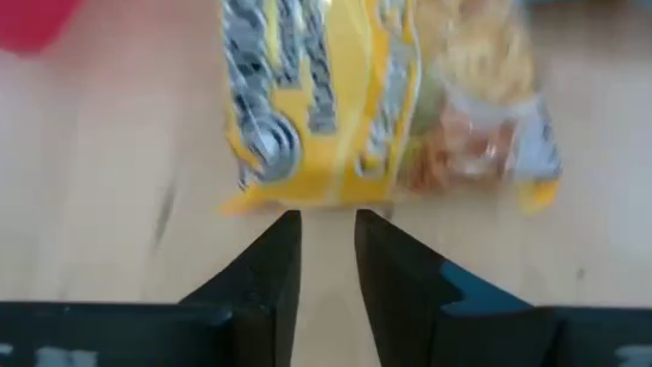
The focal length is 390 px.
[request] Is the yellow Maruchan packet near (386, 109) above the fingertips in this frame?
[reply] yes
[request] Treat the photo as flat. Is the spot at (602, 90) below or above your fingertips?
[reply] above
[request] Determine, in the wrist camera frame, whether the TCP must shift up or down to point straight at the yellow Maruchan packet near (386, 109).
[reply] up
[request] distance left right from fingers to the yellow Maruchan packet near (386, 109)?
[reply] 1.9 cm to the right
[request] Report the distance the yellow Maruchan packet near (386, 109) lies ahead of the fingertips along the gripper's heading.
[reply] 2.0 cm
